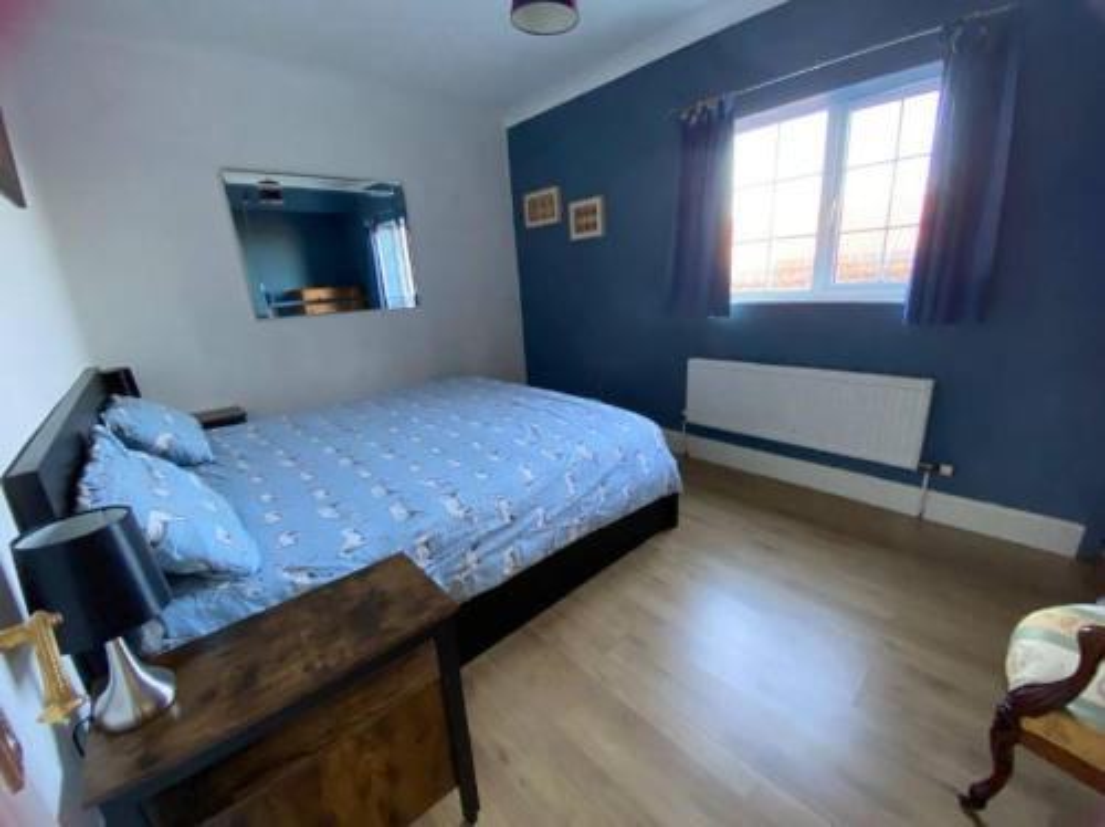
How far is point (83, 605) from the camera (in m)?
0.729
